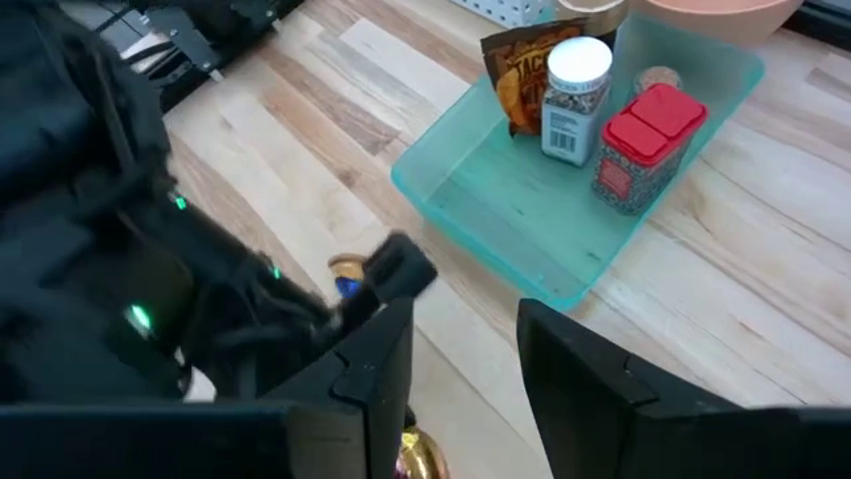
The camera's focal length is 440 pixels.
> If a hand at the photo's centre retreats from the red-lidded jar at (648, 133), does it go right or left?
left
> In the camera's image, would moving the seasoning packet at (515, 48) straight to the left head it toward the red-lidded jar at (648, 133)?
no
